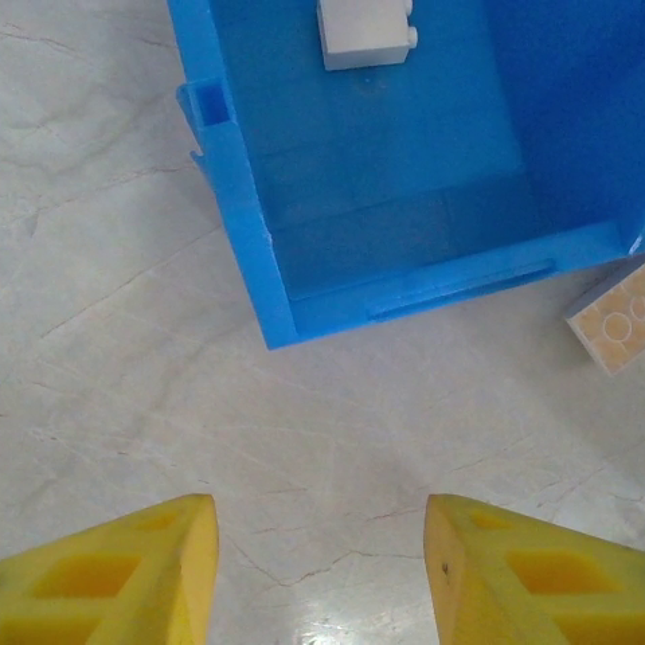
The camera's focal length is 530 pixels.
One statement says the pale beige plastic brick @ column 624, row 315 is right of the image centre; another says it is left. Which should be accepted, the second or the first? The first.
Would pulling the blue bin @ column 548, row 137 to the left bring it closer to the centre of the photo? Yes.
